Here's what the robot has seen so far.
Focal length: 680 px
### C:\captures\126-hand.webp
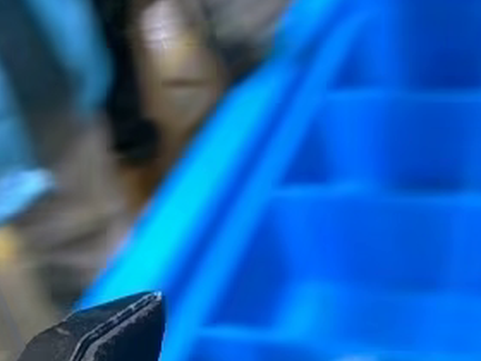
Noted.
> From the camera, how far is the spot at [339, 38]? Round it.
Its depth is about 24 centimetres.
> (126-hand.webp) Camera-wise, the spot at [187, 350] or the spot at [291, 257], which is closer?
I'd say the spot at [187, 350].
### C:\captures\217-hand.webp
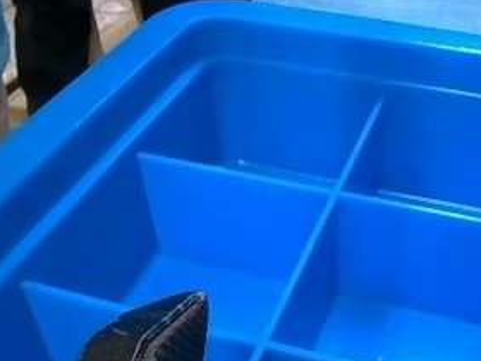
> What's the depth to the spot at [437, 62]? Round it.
Roughly 18 centimetres from the viewpoint.
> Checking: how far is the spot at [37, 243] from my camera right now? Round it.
Looks like 15 centimetres.
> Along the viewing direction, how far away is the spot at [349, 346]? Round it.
Somewhere near 17 centimetres.
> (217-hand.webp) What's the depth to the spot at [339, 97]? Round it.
About 20 centimetres from the camera.
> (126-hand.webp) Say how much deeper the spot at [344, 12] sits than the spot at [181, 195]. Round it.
Depth difference is 8 centimetres.
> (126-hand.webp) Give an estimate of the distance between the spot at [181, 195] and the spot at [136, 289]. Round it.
Best guess: 3 centimetres.
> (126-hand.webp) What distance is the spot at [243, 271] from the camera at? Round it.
It's roughly 17 centimetres from the lens.
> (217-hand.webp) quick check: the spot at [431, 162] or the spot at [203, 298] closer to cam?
The spot at [203, 298] is the nearer one.
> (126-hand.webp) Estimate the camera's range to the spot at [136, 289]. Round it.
It's 14 centimetres away.
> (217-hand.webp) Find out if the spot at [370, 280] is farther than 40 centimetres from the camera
no
